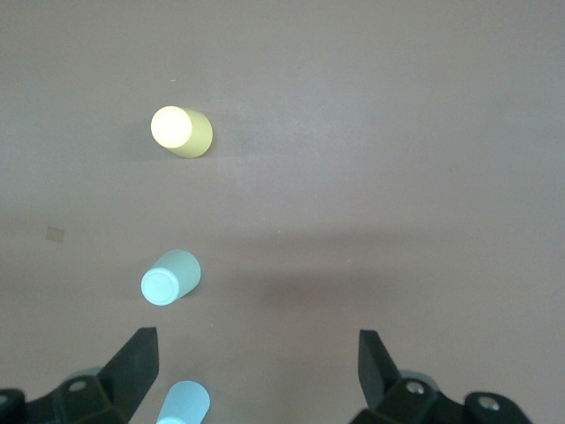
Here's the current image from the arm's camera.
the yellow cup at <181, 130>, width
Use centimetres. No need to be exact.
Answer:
6 cm
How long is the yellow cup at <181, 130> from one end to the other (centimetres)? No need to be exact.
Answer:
9 cm
